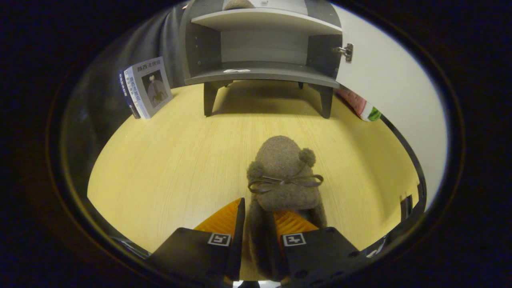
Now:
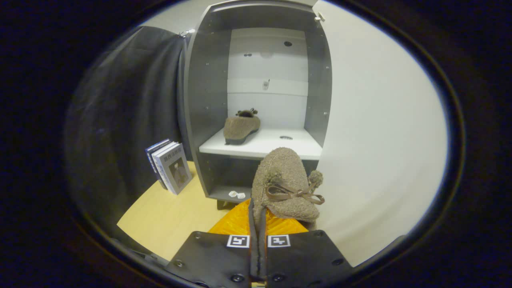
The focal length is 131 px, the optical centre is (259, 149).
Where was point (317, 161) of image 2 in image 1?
[344, 34]
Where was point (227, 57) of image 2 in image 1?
out of view
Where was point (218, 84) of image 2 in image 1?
out of view
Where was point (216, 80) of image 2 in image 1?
out of view
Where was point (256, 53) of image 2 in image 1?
out of view
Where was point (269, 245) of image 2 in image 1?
on the gripper
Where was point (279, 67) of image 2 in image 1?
out of view
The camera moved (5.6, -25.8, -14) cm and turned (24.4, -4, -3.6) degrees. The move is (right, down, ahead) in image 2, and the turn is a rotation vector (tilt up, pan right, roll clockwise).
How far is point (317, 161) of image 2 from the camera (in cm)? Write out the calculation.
In image 1: (344, 34)
Lens distortion: too large to triangulate
Estimated depth ≈ 34.5 cm
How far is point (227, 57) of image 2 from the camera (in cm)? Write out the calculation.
In image 1: out of view, so can't triangulate
Estimated depth ≈ 41.0 cm
